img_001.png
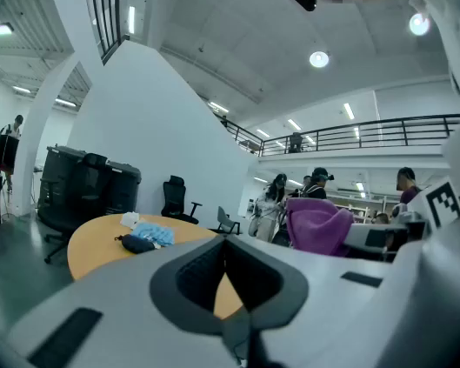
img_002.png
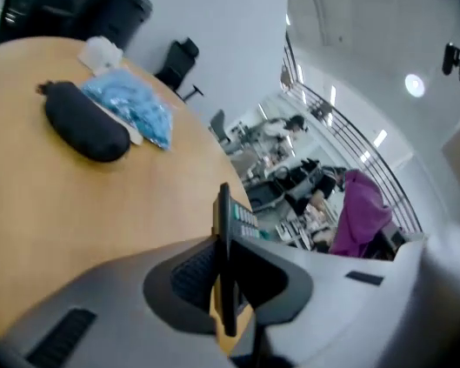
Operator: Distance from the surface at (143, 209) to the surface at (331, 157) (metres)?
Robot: Between the surface at (331, 157) and the surface at (143, 209), the distance is 4.22 metres.
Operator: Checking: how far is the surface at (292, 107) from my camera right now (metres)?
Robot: The estimated depth of the surface at (292, 107) from the camera is 3.80 metres.
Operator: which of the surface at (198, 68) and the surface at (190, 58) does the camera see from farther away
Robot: Comparing the surface at (190, 58) and the surface at (198, 68), the more distant object is the surface at (198, 68).
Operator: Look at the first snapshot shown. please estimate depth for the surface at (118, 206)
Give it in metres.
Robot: The estimated depth of the surface at (118, 206) from the camera is 1.38 metres.
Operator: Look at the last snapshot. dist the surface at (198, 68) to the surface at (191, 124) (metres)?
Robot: Straight-line distance, the surface at (198, 68) to the surface at (191, 124): 1.77 metres.
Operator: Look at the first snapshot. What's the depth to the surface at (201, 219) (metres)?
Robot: By my estimate, the surface at (201, 219) is 2.90 metres from the camera.
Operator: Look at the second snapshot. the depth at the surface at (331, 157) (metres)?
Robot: Along the camera's viewing axis, the surface at (331, 157) is 3.10 metres out.
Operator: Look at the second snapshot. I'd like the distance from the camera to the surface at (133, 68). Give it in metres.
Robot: The camera depth at the surface at (133, 68) is 0.34 metres.
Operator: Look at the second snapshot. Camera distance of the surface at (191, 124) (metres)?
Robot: By my estimate, the surface at (191, 124) is 0.57 metres from the camera.
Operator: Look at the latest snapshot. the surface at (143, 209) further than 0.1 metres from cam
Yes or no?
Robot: Yes
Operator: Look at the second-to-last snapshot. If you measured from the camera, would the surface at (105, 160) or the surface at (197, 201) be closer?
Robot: The surface at (105, 160) and the surface at (197, 201) differ in depth, and the closer of them is the surface at (105, 160).
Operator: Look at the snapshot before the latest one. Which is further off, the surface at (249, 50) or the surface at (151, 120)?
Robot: Comparing the surface at (249, 50) with the surface at (151, 120), the object at greater depth is the surface at (249, 50).
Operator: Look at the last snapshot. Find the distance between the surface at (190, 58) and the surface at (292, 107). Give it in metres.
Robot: A string stretched from the surface at (190, 58) to the surface at (292, 107) would measure 3.79 metres.
